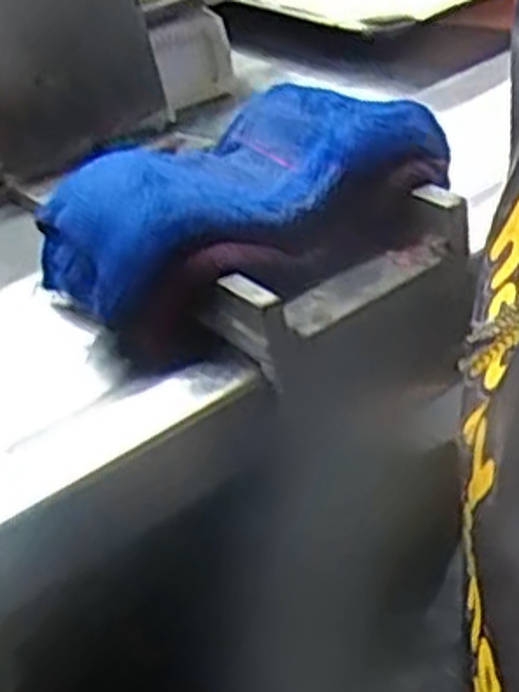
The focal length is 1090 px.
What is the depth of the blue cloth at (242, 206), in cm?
46.7
